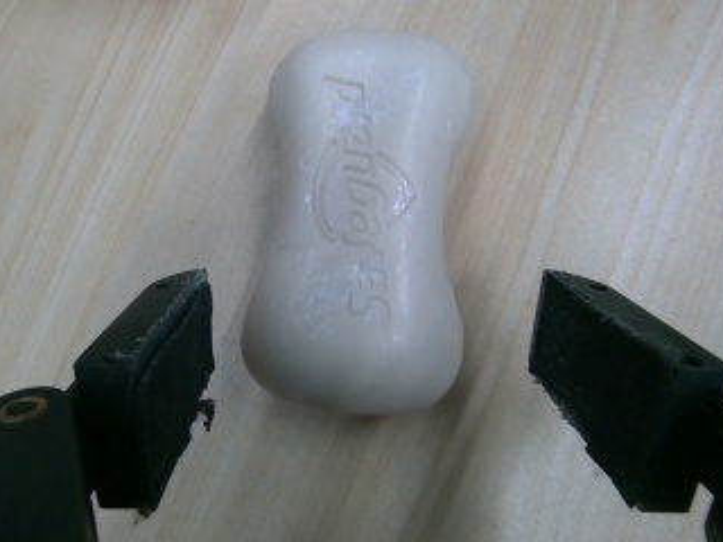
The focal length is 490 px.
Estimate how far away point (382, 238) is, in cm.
10.5
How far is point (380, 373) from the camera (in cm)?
10.2
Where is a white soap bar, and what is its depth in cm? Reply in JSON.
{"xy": [351, 326], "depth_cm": 10.2}
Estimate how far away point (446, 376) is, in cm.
10.7
